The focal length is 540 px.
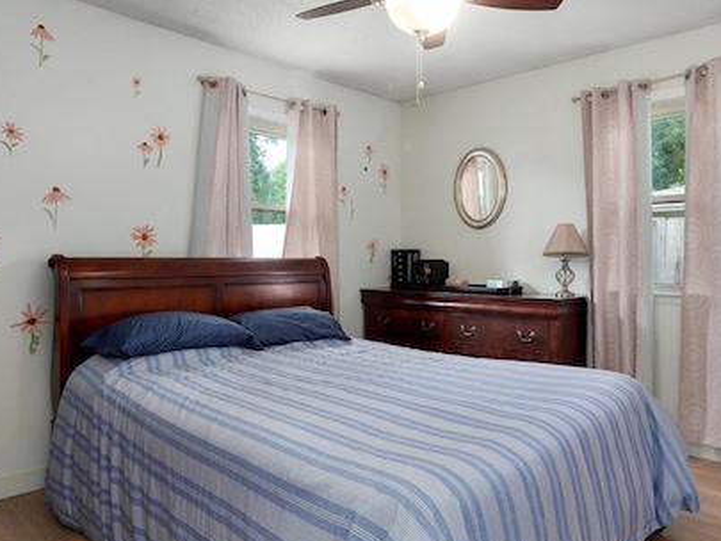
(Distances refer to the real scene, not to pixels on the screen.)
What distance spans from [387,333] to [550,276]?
4.33 ft

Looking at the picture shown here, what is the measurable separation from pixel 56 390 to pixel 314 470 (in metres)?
2.01

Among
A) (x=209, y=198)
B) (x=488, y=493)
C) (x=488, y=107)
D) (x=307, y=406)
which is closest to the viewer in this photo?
(x=488, y=493)

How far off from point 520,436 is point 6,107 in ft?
9.28

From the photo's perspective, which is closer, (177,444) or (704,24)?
(177,444)

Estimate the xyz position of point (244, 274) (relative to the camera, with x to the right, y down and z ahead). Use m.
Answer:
(-0.72, 0.02, 3.42)

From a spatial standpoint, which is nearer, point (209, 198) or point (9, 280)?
point (9, 280)

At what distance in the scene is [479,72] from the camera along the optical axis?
12.9 ft

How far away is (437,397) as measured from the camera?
199cm

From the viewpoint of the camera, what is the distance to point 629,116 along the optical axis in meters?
3.31

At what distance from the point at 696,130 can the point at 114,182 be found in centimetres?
340

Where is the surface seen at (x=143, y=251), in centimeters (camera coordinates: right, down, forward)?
(-127, -12, 323)

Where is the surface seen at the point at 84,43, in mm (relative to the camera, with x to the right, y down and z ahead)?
(-1501, -1243, 2963)

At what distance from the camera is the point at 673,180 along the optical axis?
131 inches

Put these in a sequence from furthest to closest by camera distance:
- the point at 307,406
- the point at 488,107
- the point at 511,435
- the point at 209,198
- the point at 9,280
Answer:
the point at 488,107, the point at 209,198, the point at 9,280, the point at 307,406, the point at 511,435

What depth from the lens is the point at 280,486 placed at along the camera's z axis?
1.43 meters

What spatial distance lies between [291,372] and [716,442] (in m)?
2.48

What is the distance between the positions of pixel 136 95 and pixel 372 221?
208 centimetres

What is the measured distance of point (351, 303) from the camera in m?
4.41

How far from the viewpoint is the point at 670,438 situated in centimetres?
217

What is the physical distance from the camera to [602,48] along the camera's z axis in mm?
3439

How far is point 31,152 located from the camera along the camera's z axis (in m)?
2.82

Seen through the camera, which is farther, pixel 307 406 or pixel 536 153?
pixel 536 153
